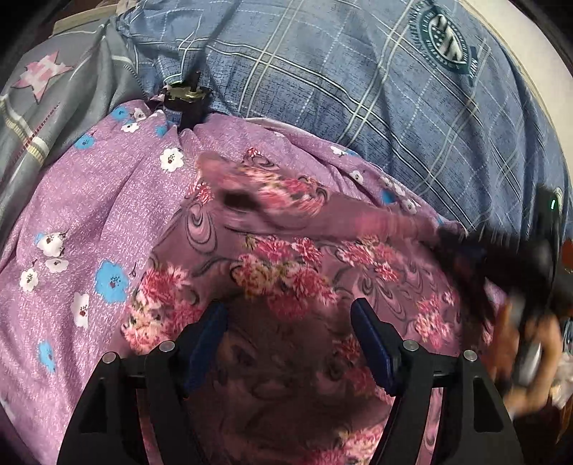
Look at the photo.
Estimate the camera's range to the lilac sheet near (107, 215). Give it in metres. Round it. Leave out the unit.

0.13

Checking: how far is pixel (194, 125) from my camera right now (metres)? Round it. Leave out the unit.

0.21

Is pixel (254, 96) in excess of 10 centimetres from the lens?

Yes.

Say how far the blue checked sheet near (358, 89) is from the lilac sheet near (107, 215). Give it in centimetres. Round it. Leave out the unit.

25

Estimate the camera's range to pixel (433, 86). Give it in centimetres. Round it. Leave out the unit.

16

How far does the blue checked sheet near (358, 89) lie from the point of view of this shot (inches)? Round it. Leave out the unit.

7

